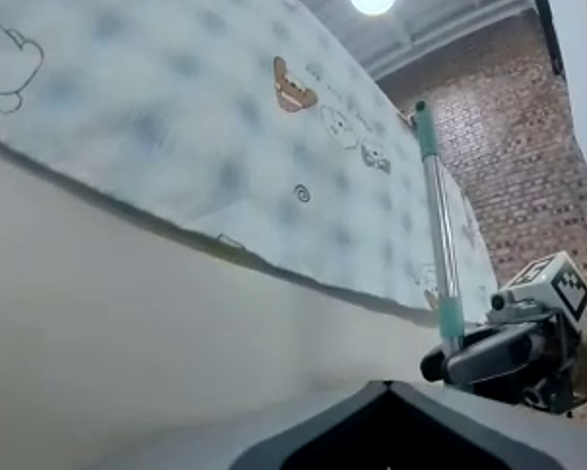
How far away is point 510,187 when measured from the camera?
1.99m

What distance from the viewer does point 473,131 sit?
8.058 feet

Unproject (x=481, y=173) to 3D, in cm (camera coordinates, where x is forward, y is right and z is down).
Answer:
(224.4, 165.6, -57.9)

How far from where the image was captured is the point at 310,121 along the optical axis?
36.0 cm

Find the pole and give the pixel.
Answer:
(438, 228)

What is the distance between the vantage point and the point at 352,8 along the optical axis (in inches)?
134.57

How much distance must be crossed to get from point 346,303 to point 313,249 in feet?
0.27

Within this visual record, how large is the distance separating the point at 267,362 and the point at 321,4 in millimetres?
4600

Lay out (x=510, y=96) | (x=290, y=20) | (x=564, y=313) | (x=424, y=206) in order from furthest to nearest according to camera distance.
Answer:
(x=510, y=96)
(x=424, y=206)
(x=290, y=20)
(x=564, y=313)

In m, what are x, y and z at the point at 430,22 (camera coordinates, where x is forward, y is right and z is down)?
(3.261, 1.705, -3.038)

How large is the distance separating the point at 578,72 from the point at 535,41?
80.30 inches

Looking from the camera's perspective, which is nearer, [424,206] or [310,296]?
[310,296]

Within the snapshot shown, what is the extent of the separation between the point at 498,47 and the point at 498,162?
1.77 m

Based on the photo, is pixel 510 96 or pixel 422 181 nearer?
pixel 422 181

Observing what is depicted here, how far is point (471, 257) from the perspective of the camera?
2.019 ft

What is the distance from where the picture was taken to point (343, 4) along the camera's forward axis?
3.41m

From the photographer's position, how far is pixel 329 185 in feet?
1.16

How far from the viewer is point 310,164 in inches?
13.42
